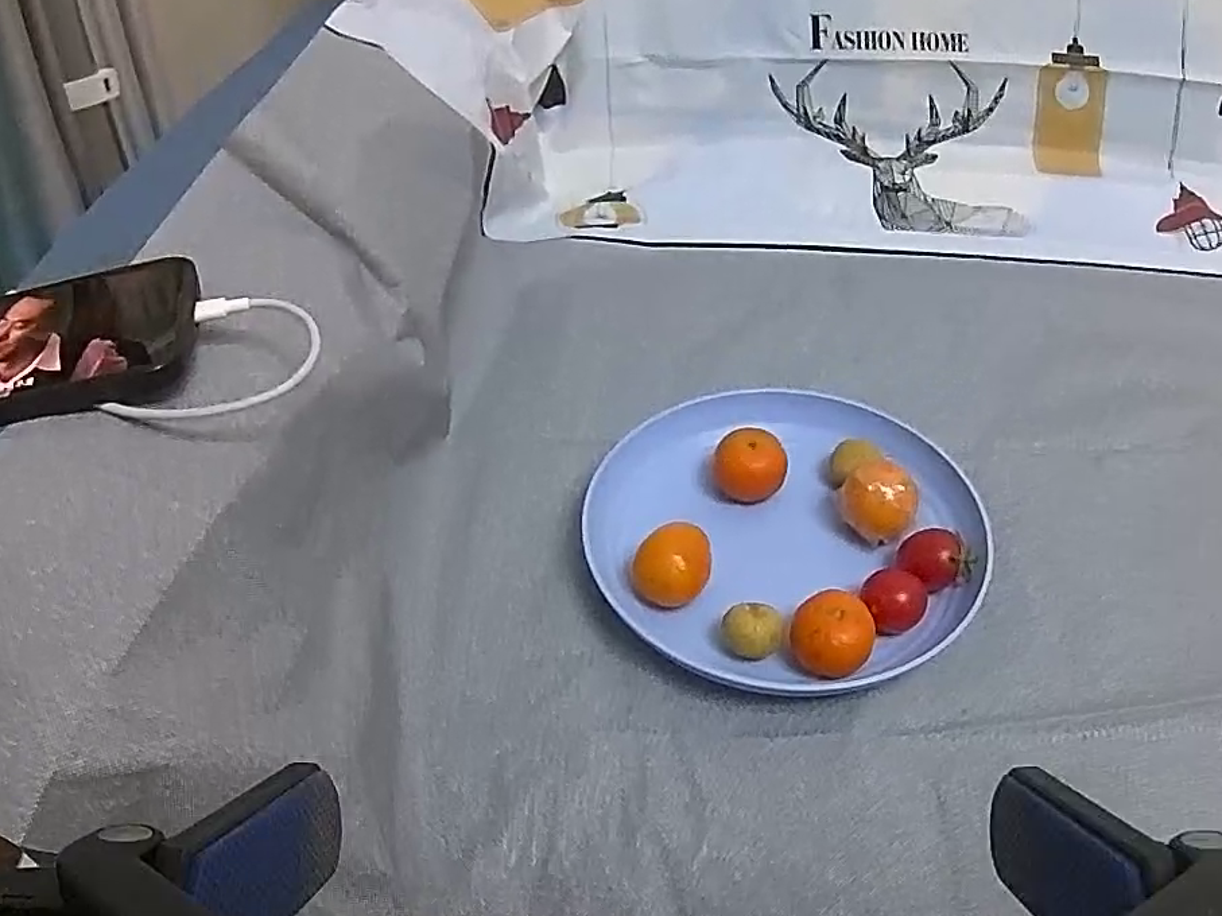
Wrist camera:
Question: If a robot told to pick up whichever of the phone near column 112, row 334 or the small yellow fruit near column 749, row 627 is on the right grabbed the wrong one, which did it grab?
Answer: The phone.

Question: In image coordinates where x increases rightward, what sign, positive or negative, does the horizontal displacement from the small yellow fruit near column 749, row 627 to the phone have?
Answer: Negative.

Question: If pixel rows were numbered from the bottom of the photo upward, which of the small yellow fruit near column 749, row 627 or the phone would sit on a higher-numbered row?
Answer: The phone.

